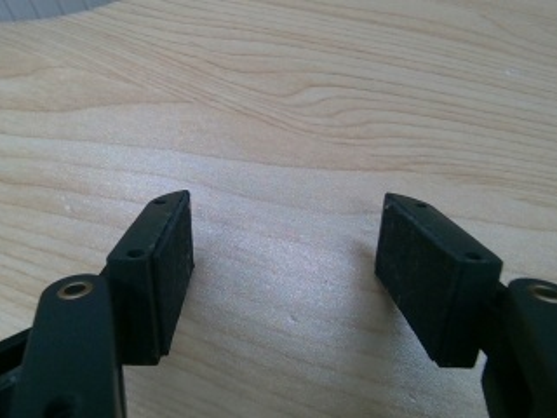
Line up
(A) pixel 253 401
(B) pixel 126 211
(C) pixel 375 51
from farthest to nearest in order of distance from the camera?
(C) pixel 375 51 > (B) pixel 126 211 > (A) pixel 253 401

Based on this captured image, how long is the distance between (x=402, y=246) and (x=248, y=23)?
12.2 centimetres

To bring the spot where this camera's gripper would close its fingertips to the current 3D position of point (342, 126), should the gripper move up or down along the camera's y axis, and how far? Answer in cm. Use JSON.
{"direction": "up", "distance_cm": 3.8}

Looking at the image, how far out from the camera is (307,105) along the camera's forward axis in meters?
0.139

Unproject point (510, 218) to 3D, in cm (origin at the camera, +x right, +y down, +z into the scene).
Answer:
(7.3, 0.3, 12.3)

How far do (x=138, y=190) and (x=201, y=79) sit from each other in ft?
0.173

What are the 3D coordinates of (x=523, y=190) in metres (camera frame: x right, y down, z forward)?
(0.080, -0.006, 0.128)

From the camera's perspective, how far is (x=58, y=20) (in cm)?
15.5

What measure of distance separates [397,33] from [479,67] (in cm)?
3.5

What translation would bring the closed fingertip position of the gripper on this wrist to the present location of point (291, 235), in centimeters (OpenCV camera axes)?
(0.2, -0.1, 0.1)

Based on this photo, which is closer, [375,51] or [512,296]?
[512,296]

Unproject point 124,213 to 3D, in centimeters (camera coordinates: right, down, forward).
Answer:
(-4.7, 0.1, 11.3)

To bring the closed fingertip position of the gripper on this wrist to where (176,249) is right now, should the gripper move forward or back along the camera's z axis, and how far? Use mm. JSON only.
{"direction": "back", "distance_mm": 32}

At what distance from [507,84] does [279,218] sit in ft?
0.357

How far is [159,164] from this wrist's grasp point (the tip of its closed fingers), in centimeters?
4.8

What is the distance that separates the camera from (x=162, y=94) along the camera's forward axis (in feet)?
0.451

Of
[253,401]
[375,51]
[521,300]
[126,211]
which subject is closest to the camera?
[521,300]

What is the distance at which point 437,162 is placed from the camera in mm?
131

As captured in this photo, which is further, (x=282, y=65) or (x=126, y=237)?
(x=282, y=65)

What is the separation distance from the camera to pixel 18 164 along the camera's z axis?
11.9 cm

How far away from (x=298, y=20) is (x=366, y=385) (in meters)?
0.144

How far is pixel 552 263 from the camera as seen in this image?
0.381 feet

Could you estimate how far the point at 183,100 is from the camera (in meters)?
0.137

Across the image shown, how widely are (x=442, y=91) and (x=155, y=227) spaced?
0.123 metres

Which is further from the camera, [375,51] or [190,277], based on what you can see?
[375,51]

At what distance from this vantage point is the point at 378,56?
155 millimetres

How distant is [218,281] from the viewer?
10.5cm
